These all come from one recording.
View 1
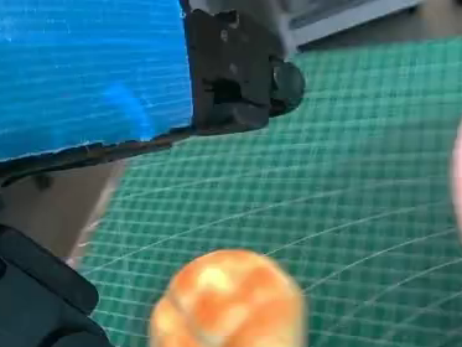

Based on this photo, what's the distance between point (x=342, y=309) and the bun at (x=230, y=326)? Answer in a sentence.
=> In the real scene, point (x=342, y=309) and the bun at (x=230, y=326) are separated by 6.9 cm, point to point.
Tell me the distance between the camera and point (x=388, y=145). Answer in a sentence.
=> The distance from the camera to point (x=388, y=145) is 31.1 cm.
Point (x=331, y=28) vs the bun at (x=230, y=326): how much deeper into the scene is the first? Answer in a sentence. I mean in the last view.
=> The offset in depth of point (x=331, y=28) relative to the bun at (x=230, y=326) is 124.5 cm.
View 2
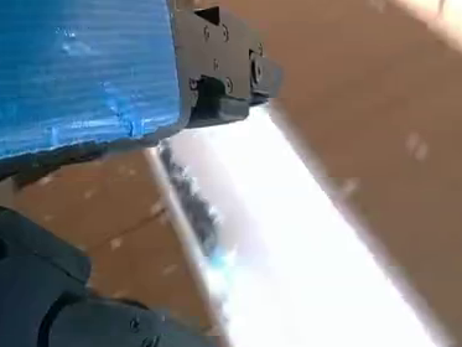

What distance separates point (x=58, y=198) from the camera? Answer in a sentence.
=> Seen from the camera, point (x=58, y=198) lies at a depth of 238.8 cm.
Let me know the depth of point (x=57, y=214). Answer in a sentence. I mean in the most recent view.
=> The depth of point (x=57, y=214) is 232.4 cm.
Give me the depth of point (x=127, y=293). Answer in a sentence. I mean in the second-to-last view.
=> The photo places point (x=127, y=293) at a depth of 30.0 cm.
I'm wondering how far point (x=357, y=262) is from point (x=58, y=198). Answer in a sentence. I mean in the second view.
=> The real-world distance between point (x=58, y=198) and point (x=357, y=262) is approximately 145.5 cm.
